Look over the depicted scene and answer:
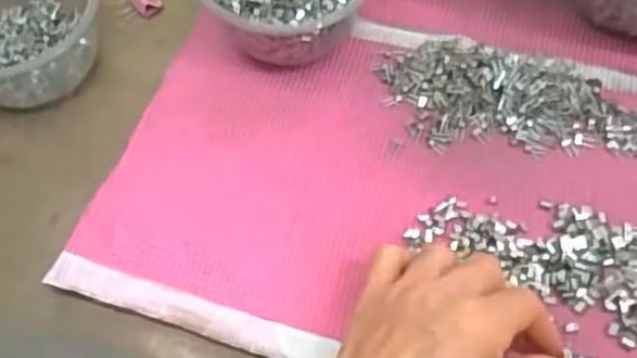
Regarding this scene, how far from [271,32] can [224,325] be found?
0.562 ft

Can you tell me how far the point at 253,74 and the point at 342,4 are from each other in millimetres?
79

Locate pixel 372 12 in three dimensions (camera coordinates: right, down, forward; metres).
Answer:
(0.037, -0.114, 0.496)

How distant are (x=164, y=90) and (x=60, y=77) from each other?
70 millimetres

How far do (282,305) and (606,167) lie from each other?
206mm

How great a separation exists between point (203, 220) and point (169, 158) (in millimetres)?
48

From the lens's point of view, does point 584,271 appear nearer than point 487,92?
Yes

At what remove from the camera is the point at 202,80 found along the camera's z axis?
1.559 feet

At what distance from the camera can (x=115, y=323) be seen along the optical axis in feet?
1.324

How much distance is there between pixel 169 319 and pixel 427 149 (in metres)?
0.180

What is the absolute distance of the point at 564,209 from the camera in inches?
16.45

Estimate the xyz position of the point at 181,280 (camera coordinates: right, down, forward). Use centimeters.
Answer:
(-7.5, 5.6, 40.4)

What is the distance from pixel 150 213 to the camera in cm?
42.8

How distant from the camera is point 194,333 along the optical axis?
0.397 metres

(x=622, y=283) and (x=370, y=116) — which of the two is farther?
(x=370, y=116)

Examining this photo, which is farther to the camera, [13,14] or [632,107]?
[13,14]

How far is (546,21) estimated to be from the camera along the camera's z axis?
1.618ft

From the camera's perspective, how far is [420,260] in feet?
1.207

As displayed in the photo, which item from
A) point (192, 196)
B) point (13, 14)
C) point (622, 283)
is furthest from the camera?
point (13, 14)

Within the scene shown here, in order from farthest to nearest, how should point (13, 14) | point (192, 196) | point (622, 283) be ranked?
point (13, 14), point (192, 196), point (622, 283)

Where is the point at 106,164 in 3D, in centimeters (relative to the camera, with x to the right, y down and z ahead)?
(-13.2, -0.9, 45.7)

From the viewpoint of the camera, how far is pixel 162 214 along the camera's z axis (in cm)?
42.7

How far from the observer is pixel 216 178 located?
44.1 cm
